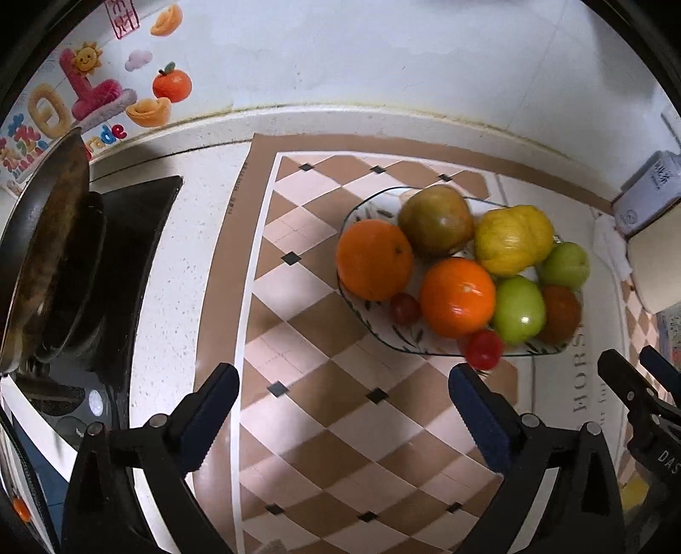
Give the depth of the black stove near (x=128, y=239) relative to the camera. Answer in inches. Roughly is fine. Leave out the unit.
10
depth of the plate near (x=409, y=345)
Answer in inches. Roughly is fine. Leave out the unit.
8
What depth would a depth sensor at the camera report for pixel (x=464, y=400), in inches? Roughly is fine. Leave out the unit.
4
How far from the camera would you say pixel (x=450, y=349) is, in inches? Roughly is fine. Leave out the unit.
8
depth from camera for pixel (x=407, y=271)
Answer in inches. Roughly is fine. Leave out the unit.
7
